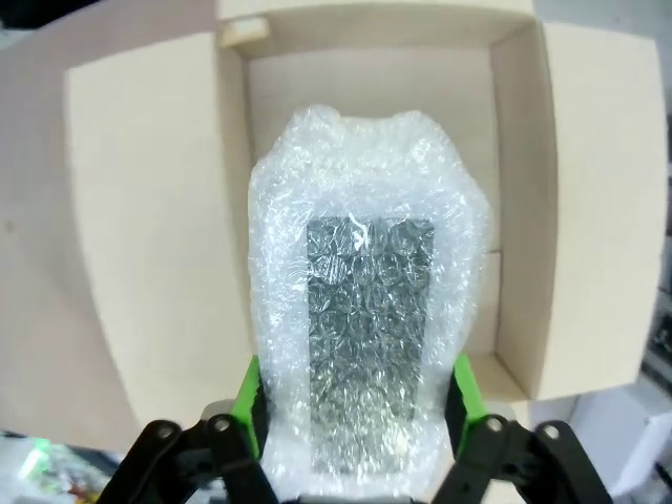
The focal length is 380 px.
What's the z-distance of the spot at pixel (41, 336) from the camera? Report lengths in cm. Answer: 40.5 cm.
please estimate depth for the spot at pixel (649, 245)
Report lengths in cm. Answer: 26.6 cm.
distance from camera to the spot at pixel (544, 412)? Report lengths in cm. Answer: 158.7 cm.
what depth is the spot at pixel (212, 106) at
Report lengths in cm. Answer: 24.1 cm.
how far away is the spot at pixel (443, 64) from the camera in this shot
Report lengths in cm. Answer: 33.2 cm.
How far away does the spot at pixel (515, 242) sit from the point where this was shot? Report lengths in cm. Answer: 35.4 cm.
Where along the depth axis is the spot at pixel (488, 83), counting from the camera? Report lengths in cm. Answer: 33.7 cm.
